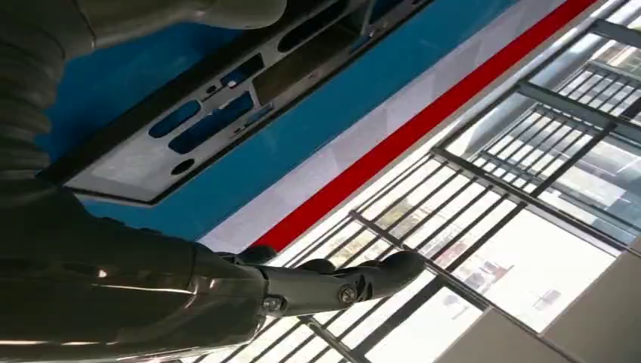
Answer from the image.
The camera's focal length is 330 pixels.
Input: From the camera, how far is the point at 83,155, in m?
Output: 0.153 metres.
